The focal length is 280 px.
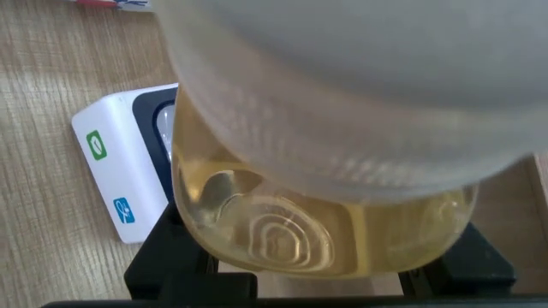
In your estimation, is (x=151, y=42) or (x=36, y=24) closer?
(x=36, y=24)

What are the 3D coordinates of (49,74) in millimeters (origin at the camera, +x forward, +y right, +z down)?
(185, -150, -52)

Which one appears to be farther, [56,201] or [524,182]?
[524,182]

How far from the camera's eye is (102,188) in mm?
184

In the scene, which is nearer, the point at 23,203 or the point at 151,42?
the point at 23,203

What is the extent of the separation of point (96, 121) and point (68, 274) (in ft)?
0.314

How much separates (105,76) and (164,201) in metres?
0.115

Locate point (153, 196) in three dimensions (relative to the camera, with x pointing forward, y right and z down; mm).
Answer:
(166, -72, 26)

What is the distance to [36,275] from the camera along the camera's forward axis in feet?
0.524

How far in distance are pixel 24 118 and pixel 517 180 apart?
364 millimetres

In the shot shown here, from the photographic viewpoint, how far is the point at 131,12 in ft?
0.782

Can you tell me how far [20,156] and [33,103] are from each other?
0.035 meters

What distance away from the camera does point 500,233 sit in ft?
0.864

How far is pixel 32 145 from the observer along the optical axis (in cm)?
17.0

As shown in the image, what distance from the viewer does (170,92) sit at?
0.183 metres

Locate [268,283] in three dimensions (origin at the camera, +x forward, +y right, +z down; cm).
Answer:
(28.7, -0.6, 13.5)

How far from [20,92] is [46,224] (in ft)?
0.272

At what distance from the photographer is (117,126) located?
163 millimetres

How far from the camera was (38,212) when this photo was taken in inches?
6.54

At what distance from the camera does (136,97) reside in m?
0.168

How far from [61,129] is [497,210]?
366mm
